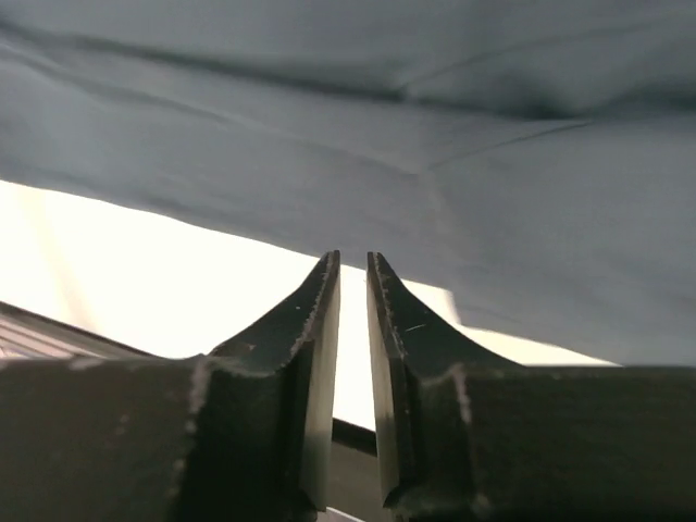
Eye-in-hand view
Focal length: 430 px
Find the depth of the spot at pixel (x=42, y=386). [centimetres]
4.0 cm
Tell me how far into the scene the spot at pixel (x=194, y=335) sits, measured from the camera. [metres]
0.375 m
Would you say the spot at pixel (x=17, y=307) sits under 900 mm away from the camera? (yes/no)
yes
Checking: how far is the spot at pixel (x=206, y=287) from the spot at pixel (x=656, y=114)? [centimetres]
31.6 cm
